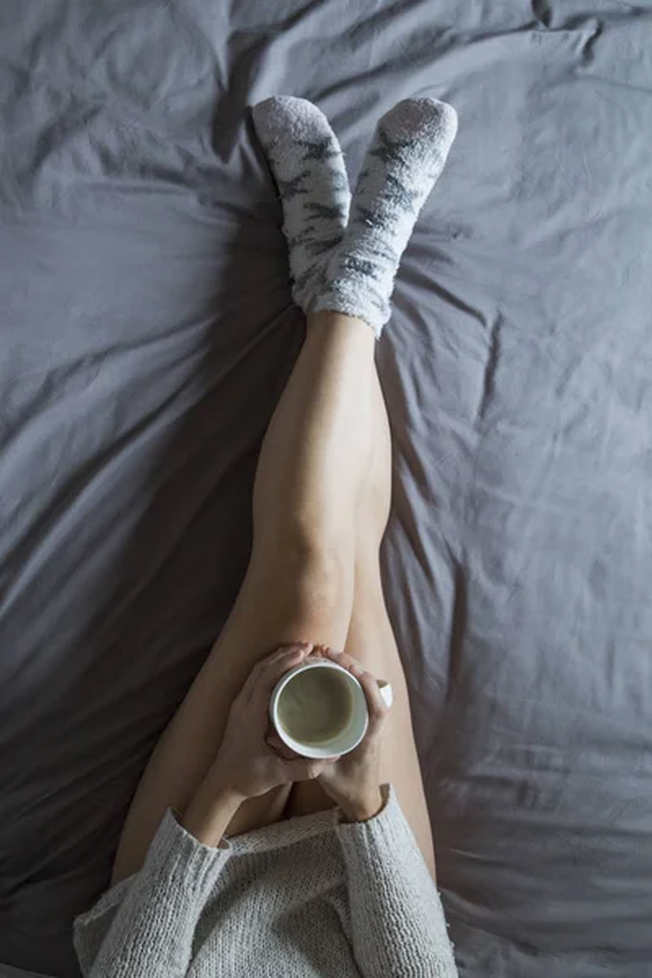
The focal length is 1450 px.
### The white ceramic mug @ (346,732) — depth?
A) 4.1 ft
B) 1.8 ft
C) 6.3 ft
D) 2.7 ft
A

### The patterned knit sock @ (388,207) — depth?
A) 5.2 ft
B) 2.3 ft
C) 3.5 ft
A

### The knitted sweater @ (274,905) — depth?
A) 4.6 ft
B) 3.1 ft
A

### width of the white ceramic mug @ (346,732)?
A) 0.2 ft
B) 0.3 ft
B

